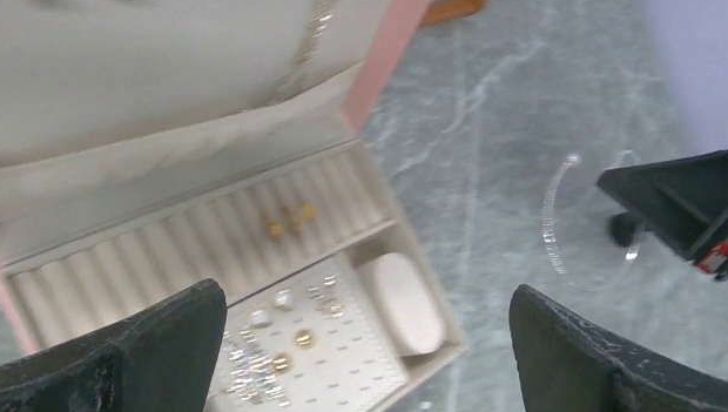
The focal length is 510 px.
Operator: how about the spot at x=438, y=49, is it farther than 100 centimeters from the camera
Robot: no
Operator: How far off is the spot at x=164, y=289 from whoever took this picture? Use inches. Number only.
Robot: 11.4
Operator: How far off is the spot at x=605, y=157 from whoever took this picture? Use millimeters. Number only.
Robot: 621
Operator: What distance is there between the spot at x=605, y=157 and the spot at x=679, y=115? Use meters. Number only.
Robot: 0.255
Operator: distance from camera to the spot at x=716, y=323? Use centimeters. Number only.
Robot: 62.4
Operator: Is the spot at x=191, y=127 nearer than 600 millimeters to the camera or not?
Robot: yes
